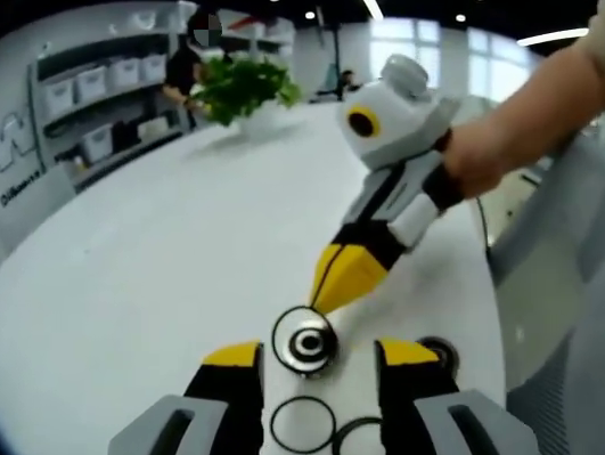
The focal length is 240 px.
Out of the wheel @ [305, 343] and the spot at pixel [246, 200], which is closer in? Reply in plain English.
The wheel @ [305, 343] and the spot at pixel [246, 200] differ in depth, and the closer of them is the wheel @ [305, 343].

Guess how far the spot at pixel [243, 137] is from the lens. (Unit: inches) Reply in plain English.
The z-distance from the camera to the spot at pixel [243, 137] is 32.6 inches.

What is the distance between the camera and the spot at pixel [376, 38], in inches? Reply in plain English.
The spot at pixel [376, 38] sits 132.1 inches from the camera.

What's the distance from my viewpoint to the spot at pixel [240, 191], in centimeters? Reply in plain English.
The camera is separated from the spot at pixel [240, 191] by 42.4 centimeters.

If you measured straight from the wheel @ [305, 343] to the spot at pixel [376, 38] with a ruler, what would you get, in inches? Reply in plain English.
Measured point to point, the wheel @ [305, 343] and the spot at pixel [376, 38] are 197.2 inches apart.

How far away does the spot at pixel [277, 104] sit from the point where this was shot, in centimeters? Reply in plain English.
Measured from the camera, the spot at pixel [277, 104] is 73.7 centimeters away.

